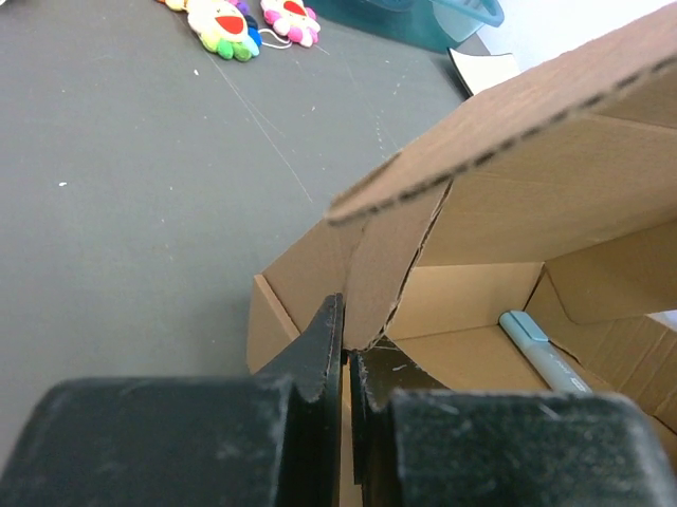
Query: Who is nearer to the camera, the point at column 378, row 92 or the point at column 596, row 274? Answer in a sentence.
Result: In this photo, of the point at column 378, row 92 and the point at column 596, row 274, the one closer to the camera is the point at column 596, row 274.
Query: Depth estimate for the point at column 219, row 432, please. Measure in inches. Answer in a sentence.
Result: Along the camera's viewing axis, the point at column 219, row 432 is 1.2 inches out.
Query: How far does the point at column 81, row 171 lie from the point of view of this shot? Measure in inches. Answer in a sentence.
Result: In this image, the depth of the point at column 81, row 171 is roughly 10.3 inches.
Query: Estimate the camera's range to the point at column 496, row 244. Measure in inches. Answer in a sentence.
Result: The point at column 496, row 244 appears at a camera distance of 10.3 inches.
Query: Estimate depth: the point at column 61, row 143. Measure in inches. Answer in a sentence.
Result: The point at column 61, row 143 lies at roughly 10.3 inches from the camera.
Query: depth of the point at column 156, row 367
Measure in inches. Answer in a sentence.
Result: The point at column 156, row 367 is at a depth of 9.0 inches.
